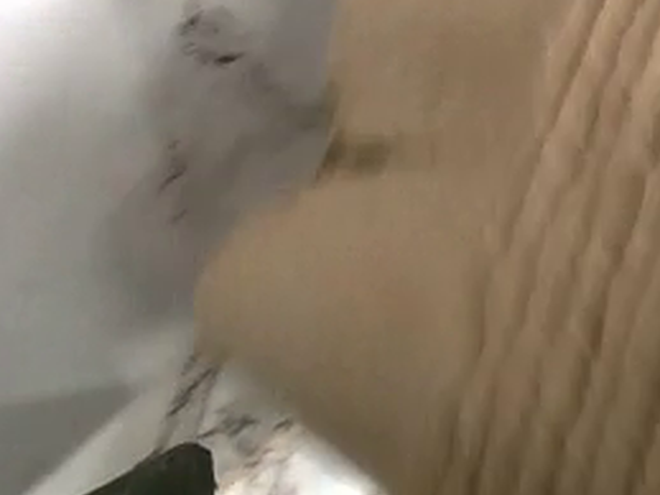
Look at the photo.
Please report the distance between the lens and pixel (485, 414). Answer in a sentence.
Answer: The distance from the camera to pixel (485, 414) is 10.2 cm.
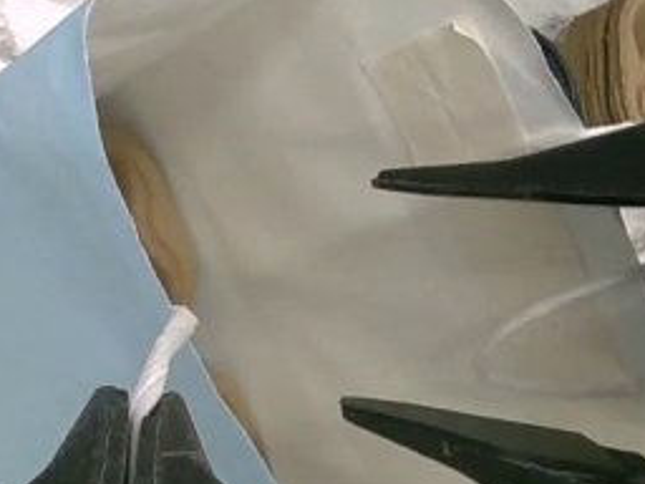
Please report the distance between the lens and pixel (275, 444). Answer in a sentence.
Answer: The distance from the camera to pixel (275, 444) is 41.0 cm.
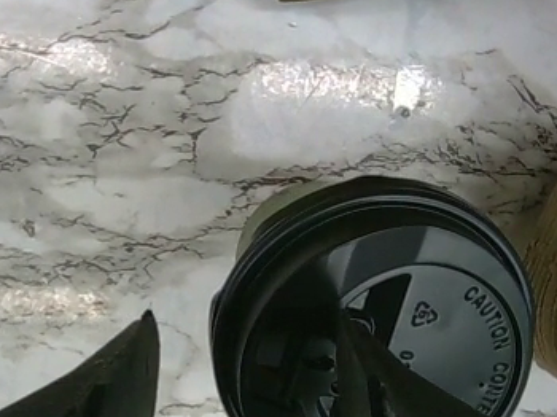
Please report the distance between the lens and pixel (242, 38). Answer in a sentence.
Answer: The distance from the camera to pixel (242, 38) is 25.7 cm.
